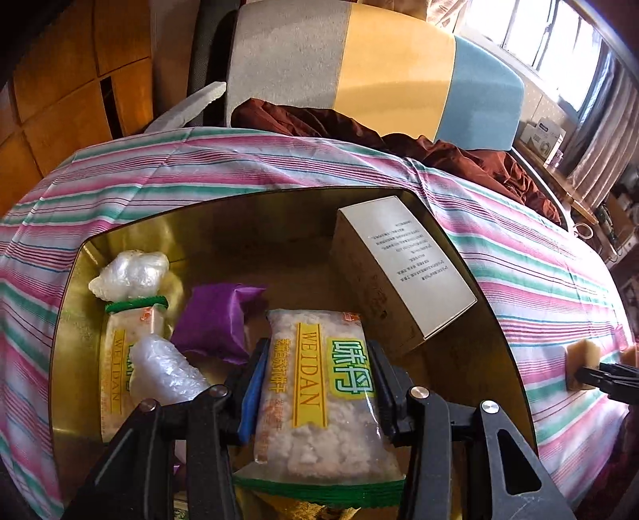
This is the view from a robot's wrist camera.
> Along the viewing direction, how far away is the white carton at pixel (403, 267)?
13 centimetres
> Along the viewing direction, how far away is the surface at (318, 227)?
20 centimetres
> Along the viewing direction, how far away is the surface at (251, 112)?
33 centimetres
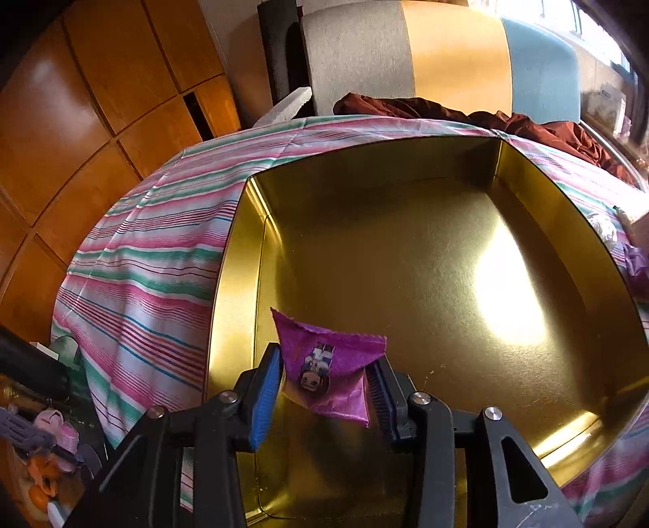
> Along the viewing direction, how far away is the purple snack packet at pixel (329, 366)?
9 centimetres
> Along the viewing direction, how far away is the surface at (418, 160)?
22 centimetres
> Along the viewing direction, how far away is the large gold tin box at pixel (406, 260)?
19 centimetres
